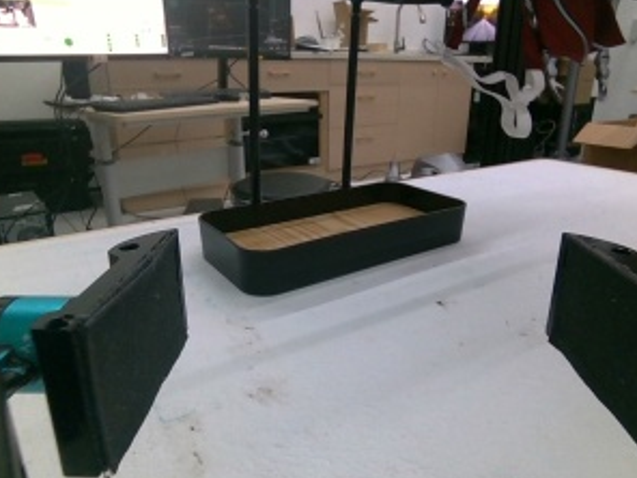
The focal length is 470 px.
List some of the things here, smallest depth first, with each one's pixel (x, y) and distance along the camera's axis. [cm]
- black keyboard: [121, 106], 139.6 cm
- wooden drawer cabinet: [112, 76], 226.7 cm
- wooden drawer cabinet: [276, 76], 270.7 cm
- wooden drawer cabinet: [369, 72], 303.3 cm
- wooden drawer cabinet: [373, 104], 311.6 cm
- cardboard box: [341, 9], 313.9 cm
- wooden drawer cabinet: [373, 145], 321.0 cm
- cardboard box: [586, 80], 349.8 cm

